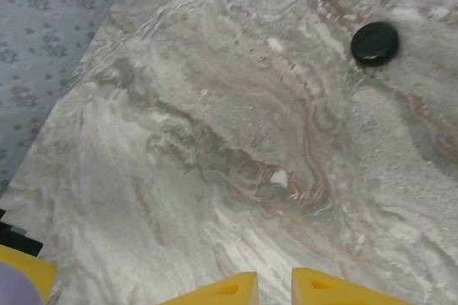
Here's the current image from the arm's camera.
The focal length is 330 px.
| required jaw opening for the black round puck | 5 cm. |
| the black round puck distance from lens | 33 cm. |
